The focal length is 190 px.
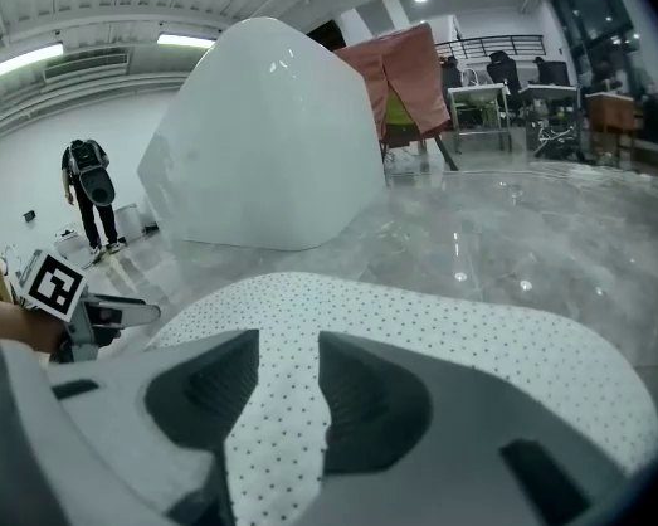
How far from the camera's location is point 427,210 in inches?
20.60

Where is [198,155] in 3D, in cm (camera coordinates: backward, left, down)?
(-43.0, 38.6, -32.4)

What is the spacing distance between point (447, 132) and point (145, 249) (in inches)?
142.86

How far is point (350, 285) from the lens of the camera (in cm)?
30.4

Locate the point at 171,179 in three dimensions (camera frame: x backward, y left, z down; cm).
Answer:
(-58.1, 65.4, -34.8)

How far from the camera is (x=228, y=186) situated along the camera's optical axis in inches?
17.47

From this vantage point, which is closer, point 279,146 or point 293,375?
point 293,375

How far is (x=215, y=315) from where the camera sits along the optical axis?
0.28 meters

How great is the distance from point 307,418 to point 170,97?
4445 millimetres

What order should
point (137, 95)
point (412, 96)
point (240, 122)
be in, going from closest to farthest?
point (240, 122)
point (412, 96)
point (137, 95)

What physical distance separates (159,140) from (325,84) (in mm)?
706

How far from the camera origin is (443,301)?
0.772 ft

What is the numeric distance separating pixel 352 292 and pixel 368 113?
2.640ft

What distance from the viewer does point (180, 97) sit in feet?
1.09

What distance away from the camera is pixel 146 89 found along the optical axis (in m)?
1.44

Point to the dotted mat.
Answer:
[276, 424]

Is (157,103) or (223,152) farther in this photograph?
(157,103)

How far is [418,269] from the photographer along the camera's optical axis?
1.009 ft
